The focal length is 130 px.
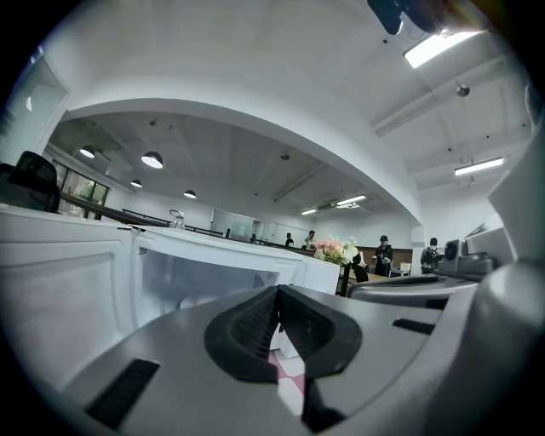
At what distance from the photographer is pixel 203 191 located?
4.529 m

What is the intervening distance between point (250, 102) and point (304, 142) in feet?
2.350

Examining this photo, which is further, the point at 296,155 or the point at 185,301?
the point at 296,155

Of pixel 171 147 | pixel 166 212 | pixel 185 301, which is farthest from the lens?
pixel 166 212

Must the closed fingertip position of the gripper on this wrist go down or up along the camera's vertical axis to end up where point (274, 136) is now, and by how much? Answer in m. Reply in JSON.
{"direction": "up", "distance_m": 0.978}

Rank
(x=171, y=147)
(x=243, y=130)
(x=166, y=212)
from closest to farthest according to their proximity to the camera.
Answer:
(x=243, y=130)
(x=171, y=147)
(x=166, y=212)

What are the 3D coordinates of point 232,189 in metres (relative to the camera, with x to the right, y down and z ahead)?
(-1.661, -1.261, 4.884)

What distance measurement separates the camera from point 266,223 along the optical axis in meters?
5.128

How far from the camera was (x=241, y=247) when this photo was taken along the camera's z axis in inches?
9.23

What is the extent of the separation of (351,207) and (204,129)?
4907 millimetres

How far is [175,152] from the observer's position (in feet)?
9.784

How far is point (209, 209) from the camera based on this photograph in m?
4.689

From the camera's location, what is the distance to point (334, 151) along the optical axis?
134.3 cm

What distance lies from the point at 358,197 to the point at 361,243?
1849mm

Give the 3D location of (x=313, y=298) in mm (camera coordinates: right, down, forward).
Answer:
(27, 53, 78)

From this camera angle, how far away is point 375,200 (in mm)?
3770

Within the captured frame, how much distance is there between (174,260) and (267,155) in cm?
332.9

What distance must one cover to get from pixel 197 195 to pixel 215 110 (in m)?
4.200

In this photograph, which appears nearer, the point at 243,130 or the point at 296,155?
the point at 243,130

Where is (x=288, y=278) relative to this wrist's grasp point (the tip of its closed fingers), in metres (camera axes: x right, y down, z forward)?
(0.023, 0.070, 0.153)

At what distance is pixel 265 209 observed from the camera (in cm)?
519.7

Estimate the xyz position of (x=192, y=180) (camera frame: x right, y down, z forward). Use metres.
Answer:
(-3.181, -1.600, 4.375)

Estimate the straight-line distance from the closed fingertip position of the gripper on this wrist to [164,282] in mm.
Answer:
435

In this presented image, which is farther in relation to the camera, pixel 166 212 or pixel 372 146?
pixel 166 212

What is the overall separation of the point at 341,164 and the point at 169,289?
1.929 metres

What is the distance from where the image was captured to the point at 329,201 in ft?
15.969

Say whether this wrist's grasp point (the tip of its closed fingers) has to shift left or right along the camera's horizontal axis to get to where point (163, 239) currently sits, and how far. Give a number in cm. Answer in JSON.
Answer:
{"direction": "left", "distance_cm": 19.9}
